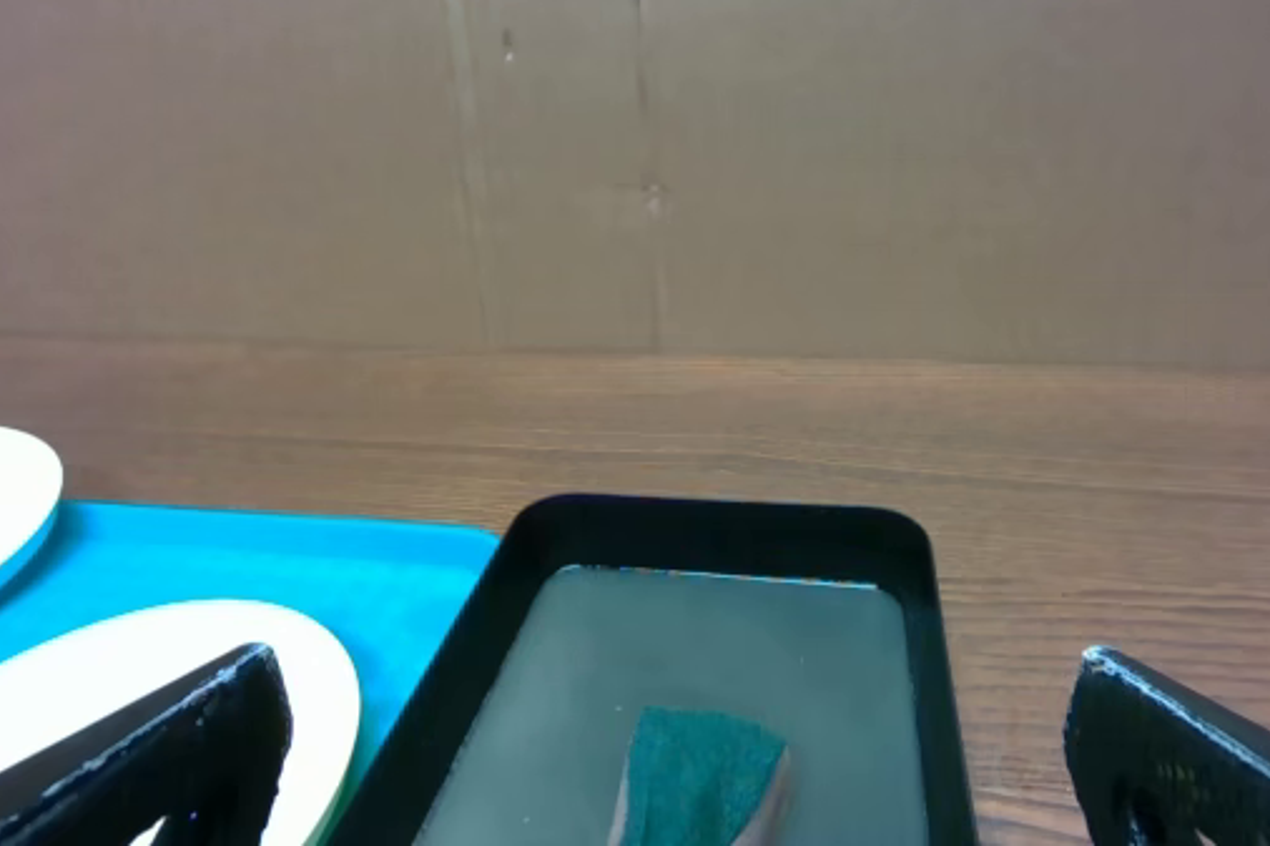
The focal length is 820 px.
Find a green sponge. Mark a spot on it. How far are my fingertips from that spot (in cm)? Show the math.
Where the fingertips would meet: pixel (671, 690), depth ≈ 9.5 cm
Green sponge: pixel (706, 766), depth ≈ 26.4 cm
Forward = object depth - fingertip depth = 26.4 - 9.5 = 16.9 cm
Right of the fingertips ≈ 1.1 cm
Down from the fingertips ≈ 8.7 cm
Total distance = √(forward² + right² + down²) = √(16.9² + 1.1² + 8.7²) = 19.0 cm
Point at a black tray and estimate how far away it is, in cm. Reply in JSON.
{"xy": [583, 530], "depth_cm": 39.3}
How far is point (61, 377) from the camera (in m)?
0.679
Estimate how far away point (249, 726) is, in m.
0.087
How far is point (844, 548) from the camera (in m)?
0.375
